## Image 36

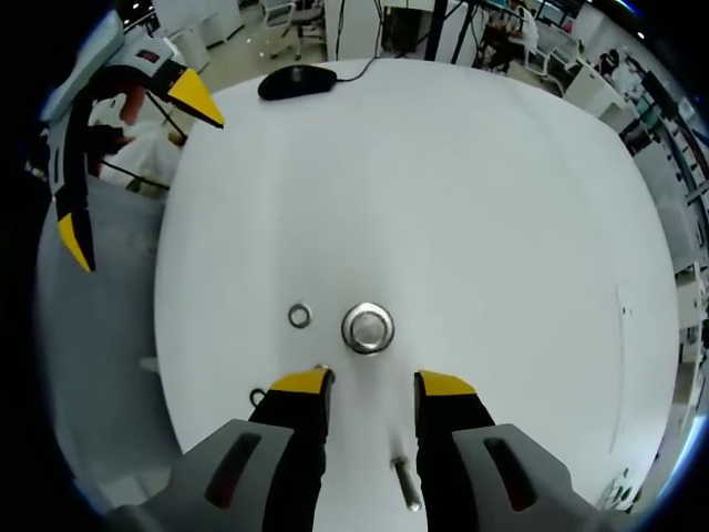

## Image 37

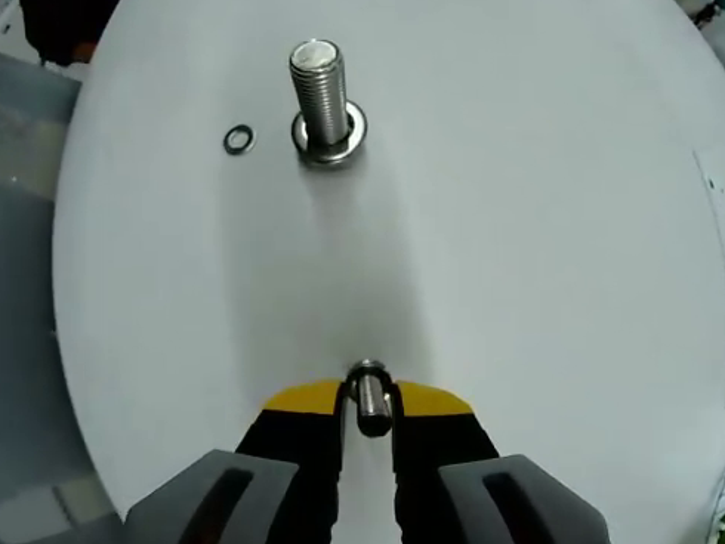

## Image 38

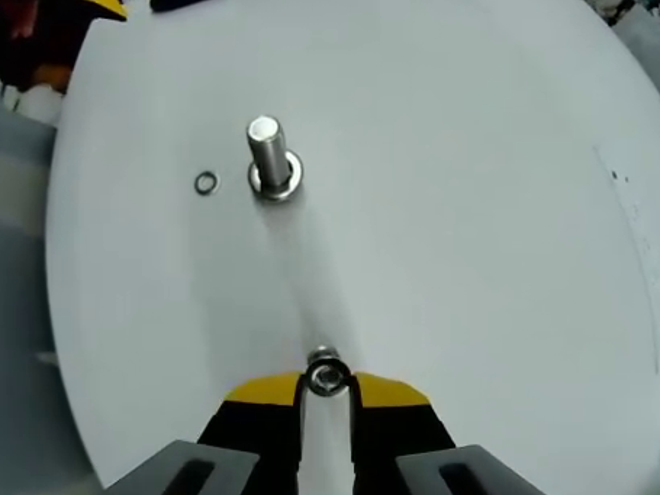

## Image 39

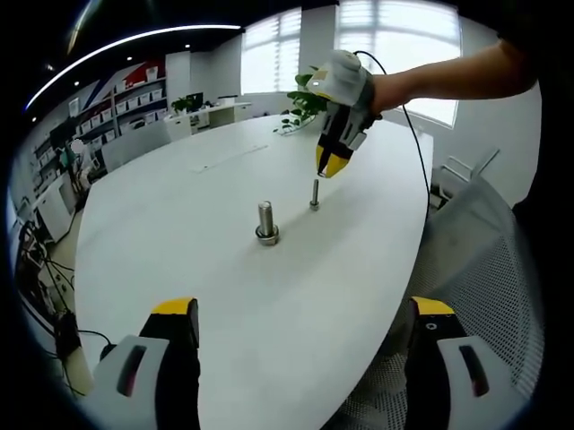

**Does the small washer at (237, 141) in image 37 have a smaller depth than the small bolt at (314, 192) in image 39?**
Yes

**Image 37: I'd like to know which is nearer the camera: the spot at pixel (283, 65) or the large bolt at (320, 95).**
The large bolt at (320, 95)

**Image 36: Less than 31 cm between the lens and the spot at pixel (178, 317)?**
Yes

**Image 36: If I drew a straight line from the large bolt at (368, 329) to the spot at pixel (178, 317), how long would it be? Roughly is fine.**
18 cm

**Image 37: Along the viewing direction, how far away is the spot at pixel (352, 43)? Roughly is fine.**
16 cm

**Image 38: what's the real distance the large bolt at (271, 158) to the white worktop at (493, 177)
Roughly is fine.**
18 cm

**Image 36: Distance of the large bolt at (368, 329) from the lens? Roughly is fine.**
16 cm

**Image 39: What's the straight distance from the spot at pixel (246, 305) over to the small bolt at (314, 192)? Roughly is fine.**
23 cm

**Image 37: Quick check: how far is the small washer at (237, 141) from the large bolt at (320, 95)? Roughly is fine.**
8 cm

